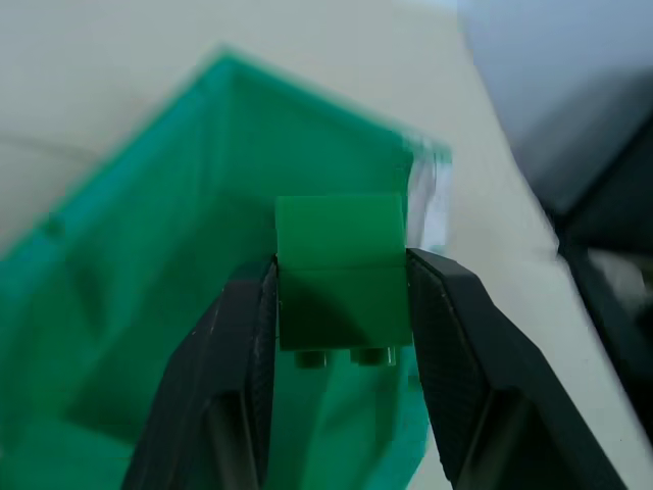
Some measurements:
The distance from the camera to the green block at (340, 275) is 9.4 cm.
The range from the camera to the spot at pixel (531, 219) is 36.2 cm.
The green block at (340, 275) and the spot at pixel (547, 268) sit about 29.7 cm from each other.
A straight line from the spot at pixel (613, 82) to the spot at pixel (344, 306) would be 94.2 cm long.
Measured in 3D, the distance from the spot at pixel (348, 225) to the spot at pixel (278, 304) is 2.5 cm.
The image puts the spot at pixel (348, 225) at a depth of 9.8 cm.
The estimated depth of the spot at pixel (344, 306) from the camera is 9.3 cm.
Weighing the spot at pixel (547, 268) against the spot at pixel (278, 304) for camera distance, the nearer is the spot at pixel (278, 304).
